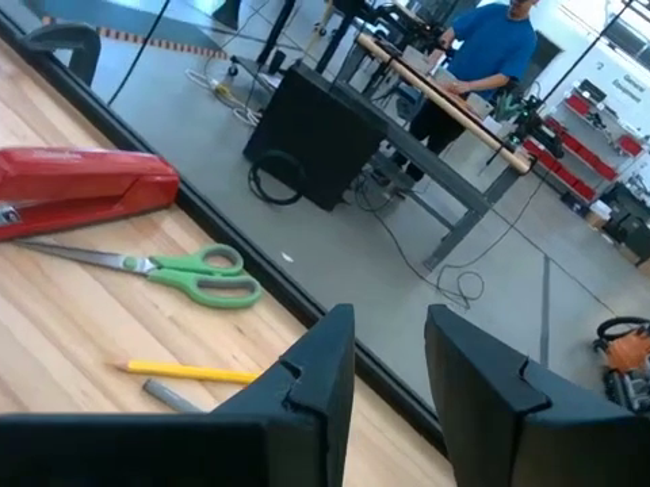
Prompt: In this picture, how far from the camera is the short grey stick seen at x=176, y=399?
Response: ~0.31 m

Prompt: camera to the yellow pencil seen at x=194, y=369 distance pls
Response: ~0.33 m

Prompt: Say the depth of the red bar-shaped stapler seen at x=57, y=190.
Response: ~0.34 m

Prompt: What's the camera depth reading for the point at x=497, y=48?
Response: ~2.56 m

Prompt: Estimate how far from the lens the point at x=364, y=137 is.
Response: ~2.25 m

